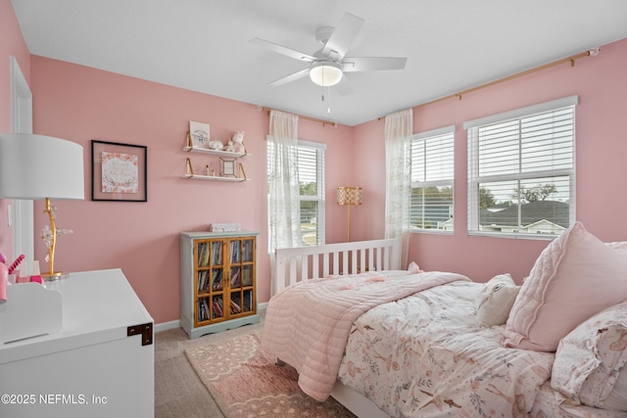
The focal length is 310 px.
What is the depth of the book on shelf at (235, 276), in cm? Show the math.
Endpoints: (235, 266), (235, 287)
Actual size ≈ 22.1 cm
Apparent size = 287 - 266 = 21 px
Depth = focal length · actual size / apparent size = 310 · 22.1 / 21 = 326.2 cm
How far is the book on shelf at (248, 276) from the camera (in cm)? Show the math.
Endpoints: (247, 264), (247, 286)
Actual size ≈ 22.9 cm
Apparent size = 286 - 264 = 22 px
Depth = focal length · actual size / apparent size = 310 · 22.9 / 22 = 322.7 cm
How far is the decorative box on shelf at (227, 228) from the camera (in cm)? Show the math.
Endpoints: (209, 227), (241, 227)
Actual size ≈ 34.8 cm
Apparent size = 241 - 209 = 32 px
Depth = focal length · actual size / apparent size = 310 · 34.8 / 32 = 337.1 cm
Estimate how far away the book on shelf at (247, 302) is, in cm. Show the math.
Endpoints: (247, 289), (247, 311)
Actual size ≈ 24.0 cm
Apparent size = 311 - 289 = 22 px
Depth = focal length · actual size / apparent size = 310 · 24.0 / 22 = 338.2 cm
